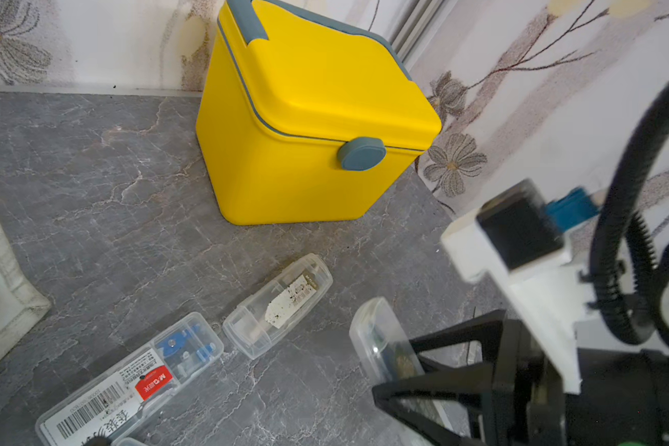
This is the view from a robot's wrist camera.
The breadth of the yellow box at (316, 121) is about 22.3 cm.
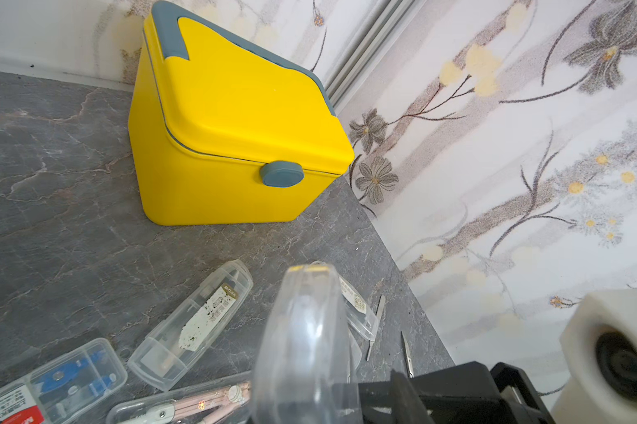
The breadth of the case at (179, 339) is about 4.8 cm.
